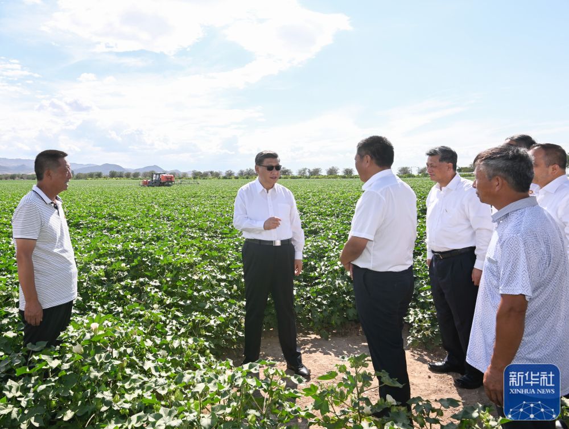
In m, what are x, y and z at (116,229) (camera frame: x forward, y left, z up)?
(10.61, 4.67, -0.42)

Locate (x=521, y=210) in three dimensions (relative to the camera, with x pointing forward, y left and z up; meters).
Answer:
(1.87, -1.16, 0.02)

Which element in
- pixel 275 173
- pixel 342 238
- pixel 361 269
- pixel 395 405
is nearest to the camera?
pixel 395 405

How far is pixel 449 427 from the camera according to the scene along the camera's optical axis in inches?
76.1

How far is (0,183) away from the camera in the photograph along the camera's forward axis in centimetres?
6738

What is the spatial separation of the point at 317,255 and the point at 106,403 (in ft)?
16.3

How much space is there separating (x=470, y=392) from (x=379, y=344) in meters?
1.39

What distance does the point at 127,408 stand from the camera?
2531mm

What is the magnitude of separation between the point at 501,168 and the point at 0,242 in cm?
924

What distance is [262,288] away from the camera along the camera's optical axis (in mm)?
3756

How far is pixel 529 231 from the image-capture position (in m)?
1.79

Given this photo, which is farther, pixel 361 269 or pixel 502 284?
pixel 361 269

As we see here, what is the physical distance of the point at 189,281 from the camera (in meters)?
5.29

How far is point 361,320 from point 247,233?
1.43 metres

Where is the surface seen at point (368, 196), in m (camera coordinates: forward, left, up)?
(2.78, -0.61, 0.13)

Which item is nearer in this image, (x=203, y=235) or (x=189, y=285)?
(x=189, y=285)

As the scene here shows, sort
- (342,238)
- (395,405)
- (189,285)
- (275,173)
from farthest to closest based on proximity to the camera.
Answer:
1. (342,238)
2. (189,285)
3. (275,173)
4. (395,405)

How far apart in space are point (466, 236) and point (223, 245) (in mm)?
4836

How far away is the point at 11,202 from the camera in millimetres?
19203

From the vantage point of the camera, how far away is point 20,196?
25484mm

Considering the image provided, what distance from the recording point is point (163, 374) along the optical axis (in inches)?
117

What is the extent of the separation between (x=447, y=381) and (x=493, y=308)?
7.31 feet

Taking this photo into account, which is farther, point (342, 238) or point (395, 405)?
point (342, 238)
